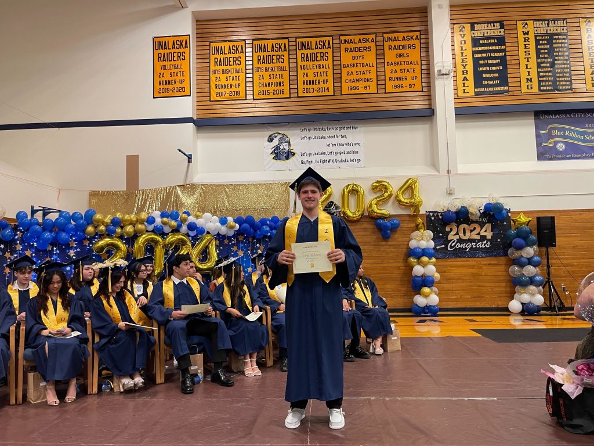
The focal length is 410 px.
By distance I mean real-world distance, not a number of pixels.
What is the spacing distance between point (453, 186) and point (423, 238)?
5.06 feet

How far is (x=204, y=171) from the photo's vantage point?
35.9 ft

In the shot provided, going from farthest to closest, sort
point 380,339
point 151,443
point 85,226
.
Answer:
1. point 85,226
2. point 380,339
3. point 151,443

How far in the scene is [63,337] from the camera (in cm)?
404

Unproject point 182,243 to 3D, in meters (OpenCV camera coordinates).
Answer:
(-2.34, 0.41, 8.45)

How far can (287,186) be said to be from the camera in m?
9.66

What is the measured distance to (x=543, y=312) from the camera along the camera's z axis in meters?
9.38

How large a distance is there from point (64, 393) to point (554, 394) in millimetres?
4488

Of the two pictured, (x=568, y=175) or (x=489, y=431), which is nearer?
(x=489, y=431)

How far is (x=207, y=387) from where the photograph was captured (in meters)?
4.31

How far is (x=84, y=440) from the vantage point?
2951 mm

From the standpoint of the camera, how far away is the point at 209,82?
11047mm

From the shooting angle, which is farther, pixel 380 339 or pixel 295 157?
pixel 295 157

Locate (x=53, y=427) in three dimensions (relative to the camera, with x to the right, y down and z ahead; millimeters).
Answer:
(-1901, 1598, 3232)

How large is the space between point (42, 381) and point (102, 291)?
3.27ft

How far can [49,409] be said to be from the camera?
371cm

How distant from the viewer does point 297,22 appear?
1105cm

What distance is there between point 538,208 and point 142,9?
11.3m

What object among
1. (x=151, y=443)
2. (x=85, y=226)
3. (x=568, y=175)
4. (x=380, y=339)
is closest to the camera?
(x=151, y=443)

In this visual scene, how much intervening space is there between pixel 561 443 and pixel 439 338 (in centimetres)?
389

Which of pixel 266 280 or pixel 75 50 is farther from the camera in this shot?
pixel 75 50

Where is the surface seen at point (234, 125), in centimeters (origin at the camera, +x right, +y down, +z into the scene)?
(-166, -258, 1093)

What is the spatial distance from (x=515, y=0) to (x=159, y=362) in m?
12.0
